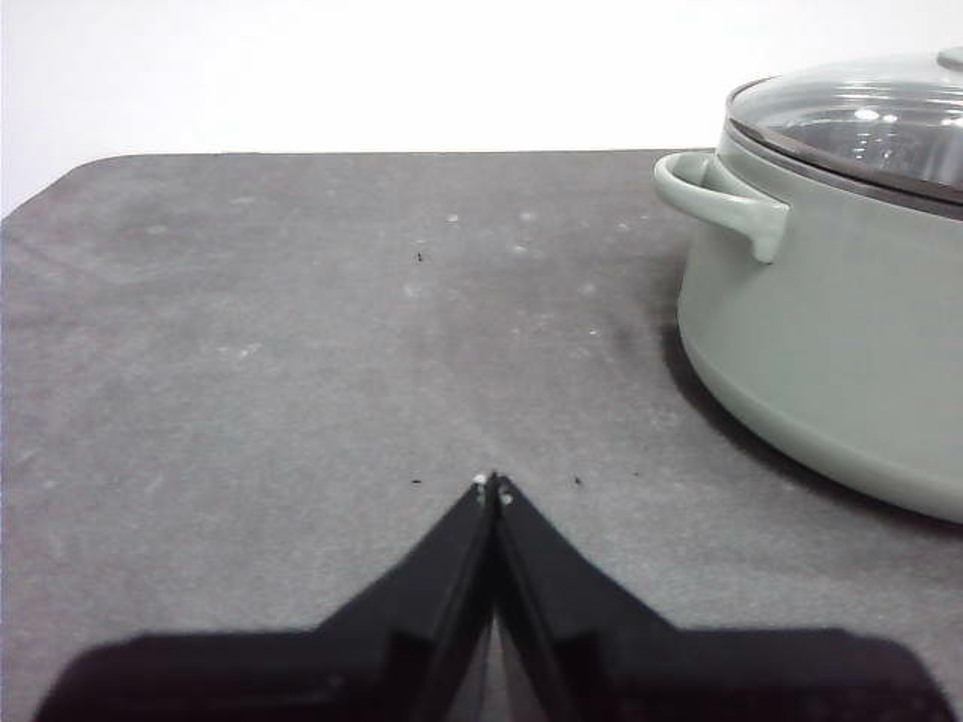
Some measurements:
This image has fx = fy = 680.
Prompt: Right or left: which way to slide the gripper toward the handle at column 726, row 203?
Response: right

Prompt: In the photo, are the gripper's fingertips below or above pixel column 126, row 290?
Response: below

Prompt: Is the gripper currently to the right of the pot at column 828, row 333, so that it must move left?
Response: no

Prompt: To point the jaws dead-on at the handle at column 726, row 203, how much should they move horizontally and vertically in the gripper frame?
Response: 9.1 cm right; 3.6 cm up

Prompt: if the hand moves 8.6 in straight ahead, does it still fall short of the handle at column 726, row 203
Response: no

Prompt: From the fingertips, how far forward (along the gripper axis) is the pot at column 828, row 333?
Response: about 13.5 cm

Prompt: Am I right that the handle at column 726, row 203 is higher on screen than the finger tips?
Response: yes

